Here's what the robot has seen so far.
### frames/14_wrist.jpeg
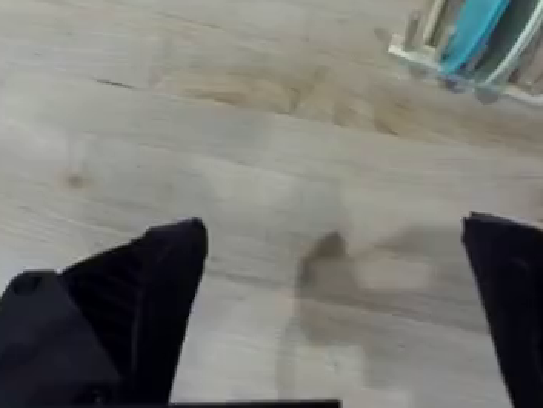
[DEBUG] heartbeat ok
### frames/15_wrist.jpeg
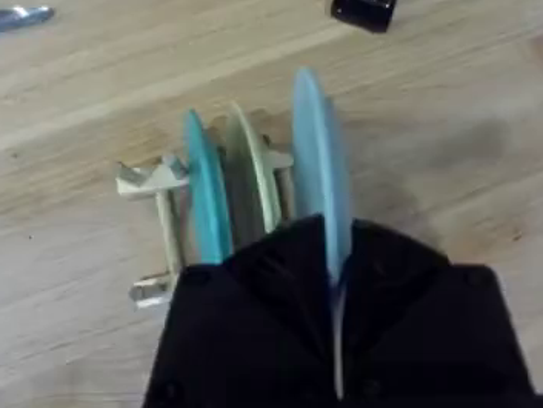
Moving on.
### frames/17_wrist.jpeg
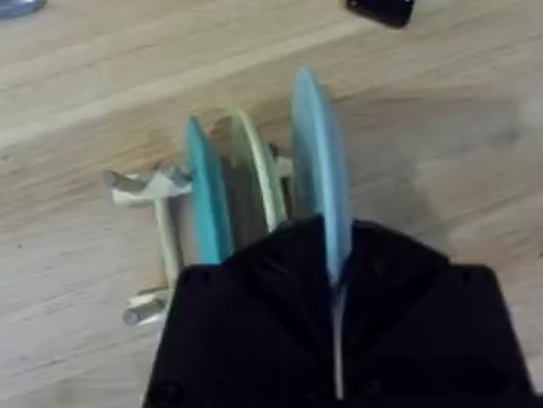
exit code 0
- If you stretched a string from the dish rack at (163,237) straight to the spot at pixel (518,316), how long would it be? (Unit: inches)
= 8.7
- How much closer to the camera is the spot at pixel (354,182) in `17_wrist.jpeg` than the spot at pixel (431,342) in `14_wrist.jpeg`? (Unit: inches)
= 2.9
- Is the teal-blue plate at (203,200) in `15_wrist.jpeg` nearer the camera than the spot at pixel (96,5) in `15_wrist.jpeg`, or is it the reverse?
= teal-blue plate at (203,200) in `15_wrist.jpeg`
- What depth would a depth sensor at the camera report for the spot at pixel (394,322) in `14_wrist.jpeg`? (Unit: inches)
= 16.6
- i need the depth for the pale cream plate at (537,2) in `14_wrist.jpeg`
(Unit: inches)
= 12.5
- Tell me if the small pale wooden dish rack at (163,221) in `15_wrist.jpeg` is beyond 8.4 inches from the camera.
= Yep.
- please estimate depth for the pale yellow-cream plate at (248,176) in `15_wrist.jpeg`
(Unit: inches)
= 10.3
